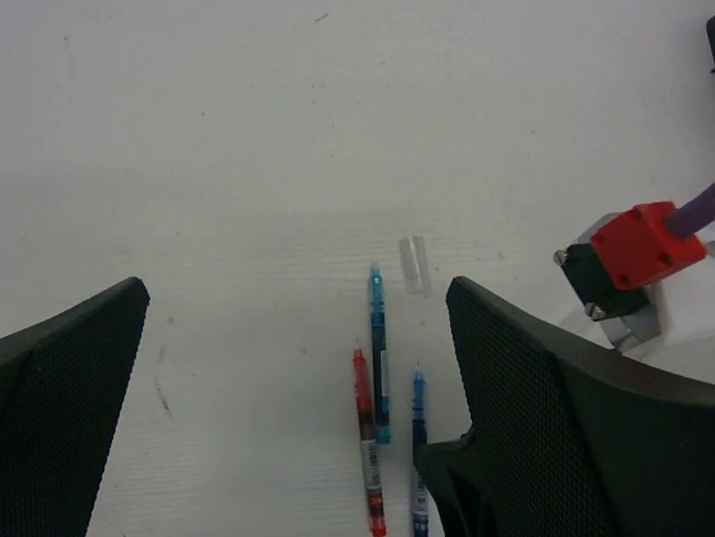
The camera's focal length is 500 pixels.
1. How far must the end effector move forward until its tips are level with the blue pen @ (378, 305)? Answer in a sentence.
Along where the gripper points, the separation between its tips and the blue pen @ (378, 305) is 11.3 cm.
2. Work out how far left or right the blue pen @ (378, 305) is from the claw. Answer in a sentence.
To line the gripper up with the blue pen @ (378, 305), it needs to move 5.0 cm to the right.
